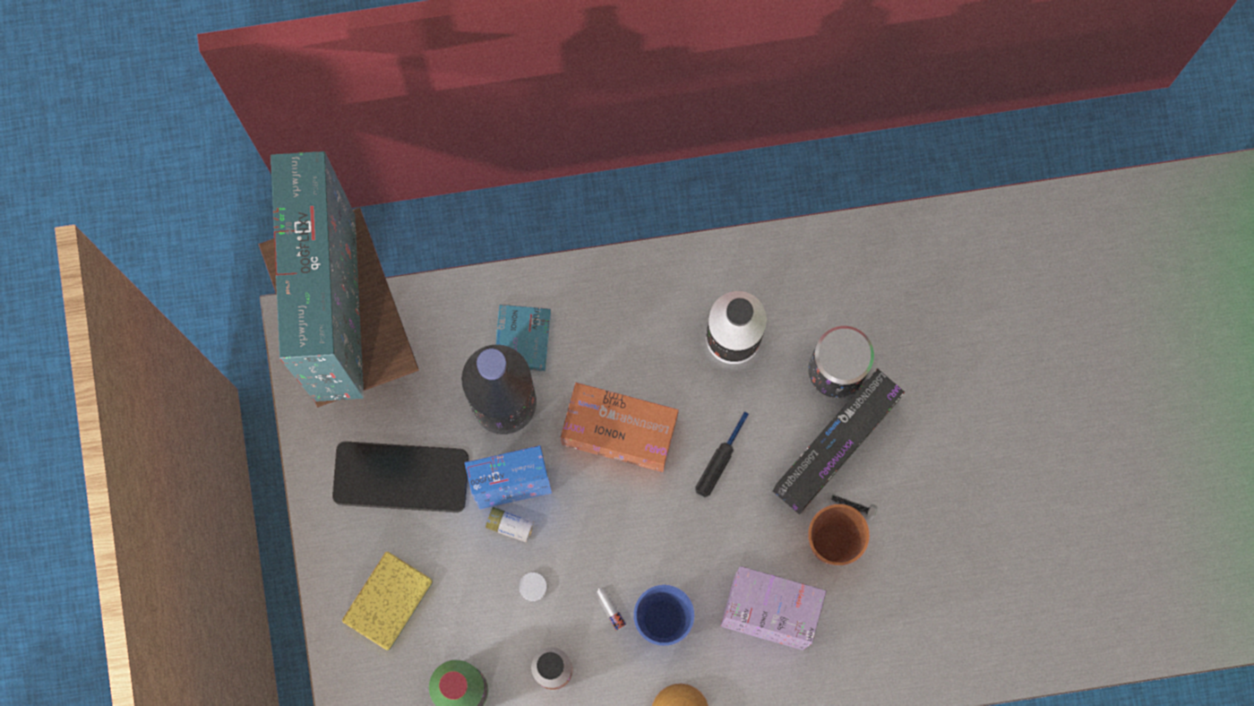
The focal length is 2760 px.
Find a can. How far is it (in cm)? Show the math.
Pixel: (840, 361)
Edge pixels: (814, 348), (866, 375)
Apparent size = sqrt((866 - 814)^2 + (375 - 348)^2) = 59 px
Physical size ≈ 6.5 cm
Distance from the camera = focal length * physical size / apparent size = 2760 * 6.5 / 59 = 304.1 cm
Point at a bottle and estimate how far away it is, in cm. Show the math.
Pixel: (735, 327)
Edge pixels: (709, 320), (762, 334)
Apparent size = sqrt((762 - 709)^2 + (334 - 320)^2) = 55 px
Physical size ≈ 6.2 cm
Distance from the camera = focal length * physical size / apparent size = 2760 * 6.2 / 55 = 311.1 cm
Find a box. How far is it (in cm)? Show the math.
Pixel: (525, 332)
Edge pixels: (496, 335), (548, 340)
Apparent size = sqrt((548 - 496)^2 + (340 - 335)^2) = 52 px
Physical size ≈ 6.0 cm
Distance from the camera = focal length * physical size / apparent size = 2760 * 6.0 / 52 = 318.5 cm
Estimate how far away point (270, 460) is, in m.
3.90
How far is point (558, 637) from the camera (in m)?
3.15
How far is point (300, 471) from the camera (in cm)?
317.7
